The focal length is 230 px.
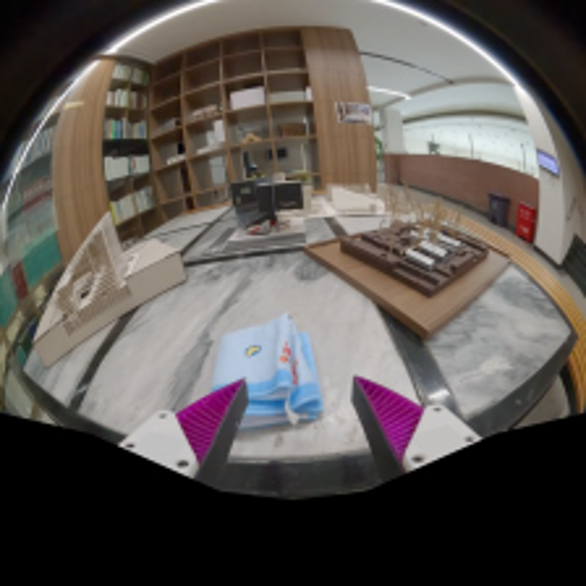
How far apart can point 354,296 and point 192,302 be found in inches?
13.87

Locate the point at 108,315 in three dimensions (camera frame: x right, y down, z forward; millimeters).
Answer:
(-467, 58, 431)

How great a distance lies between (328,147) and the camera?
2.31 meters

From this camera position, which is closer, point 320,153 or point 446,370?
point 446,370

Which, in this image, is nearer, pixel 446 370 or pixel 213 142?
pixel 446 370

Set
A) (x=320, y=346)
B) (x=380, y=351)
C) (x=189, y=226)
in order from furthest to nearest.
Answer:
(x=189, y=226) > (x=320, y=346) > (x=380, y=351)

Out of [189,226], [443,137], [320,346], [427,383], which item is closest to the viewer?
[427,383]

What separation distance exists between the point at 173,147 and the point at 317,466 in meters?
4.12

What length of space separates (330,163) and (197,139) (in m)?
2.00

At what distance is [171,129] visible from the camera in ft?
6.78

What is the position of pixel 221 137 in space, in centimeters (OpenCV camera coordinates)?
(-87.8, -188.3, 220.3)

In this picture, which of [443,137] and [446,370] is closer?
[446,370]

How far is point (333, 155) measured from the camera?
2.36m

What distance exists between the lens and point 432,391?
0.763 feet

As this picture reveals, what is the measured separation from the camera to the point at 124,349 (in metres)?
0.36

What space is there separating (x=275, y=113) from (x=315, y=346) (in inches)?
129.04

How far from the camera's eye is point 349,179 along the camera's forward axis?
2511mm

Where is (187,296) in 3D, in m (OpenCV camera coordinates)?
(-0.255, 0.011, 0.509)

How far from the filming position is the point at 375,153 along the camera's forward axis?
7.677ft

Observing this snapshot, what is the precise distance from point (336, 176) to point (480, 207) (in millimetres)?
3490

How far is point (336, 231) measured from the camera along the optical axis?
0.80m

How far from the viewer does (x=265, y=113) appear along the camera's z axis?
2333mm

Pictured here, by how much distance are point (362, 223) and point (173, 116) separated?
11.928 feet
